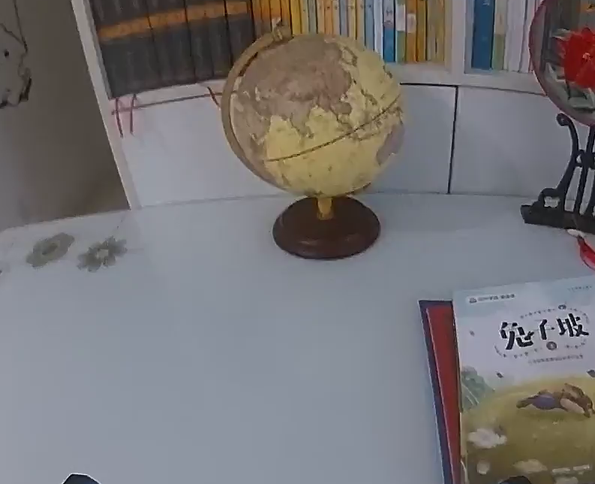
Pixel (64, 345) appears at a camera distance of 48 cm.
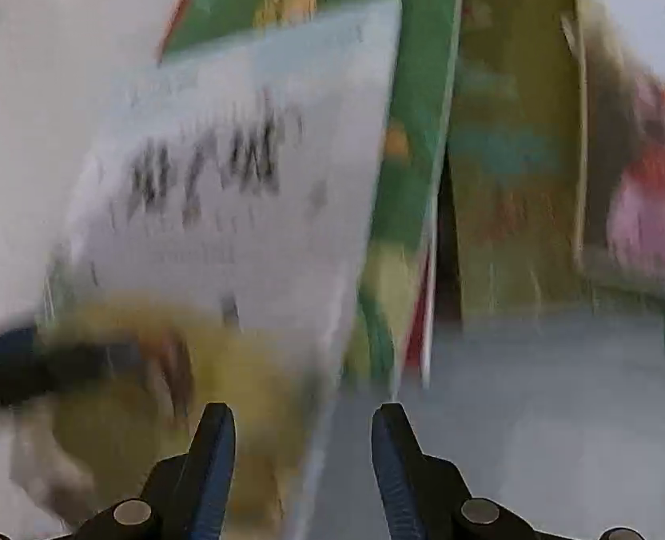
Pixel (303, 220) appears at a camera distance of 15 cm.
